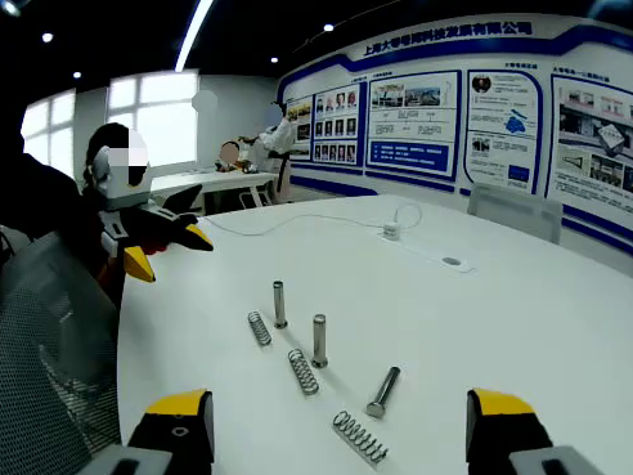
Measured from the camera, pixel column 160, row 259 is 51.9 centimetres away.
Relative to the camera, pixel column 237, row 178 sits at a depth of 223.5 centimetres.
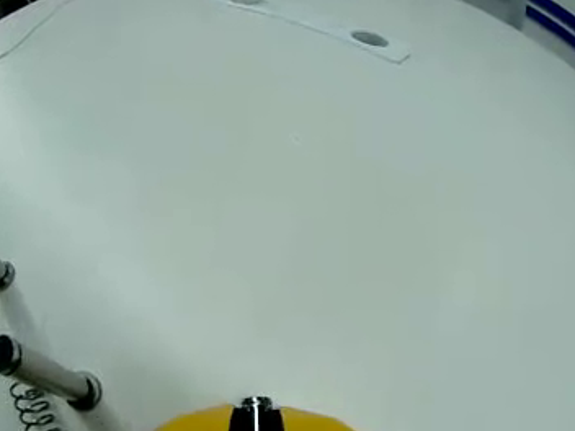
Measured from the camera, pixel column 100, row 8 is 38.5 centimetres away.
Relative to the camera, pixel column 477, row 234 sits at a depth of 18.4 centimetres.
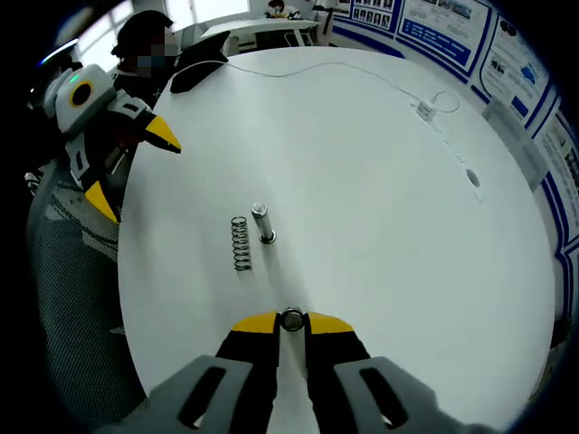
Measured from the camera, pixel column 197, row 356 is 13.7 centimetres away.
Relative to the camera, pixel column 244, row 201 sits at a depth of 20.6 centimetres.
